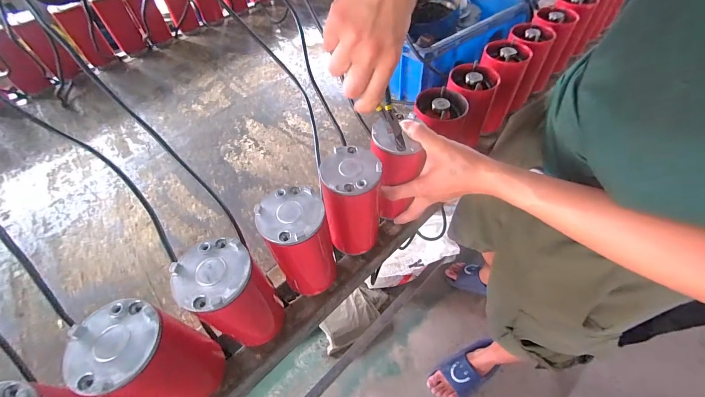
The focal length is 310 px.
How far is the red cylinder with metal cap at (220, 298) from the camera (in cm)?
36.7
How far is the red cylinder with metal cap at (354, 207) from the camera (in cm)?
43.6
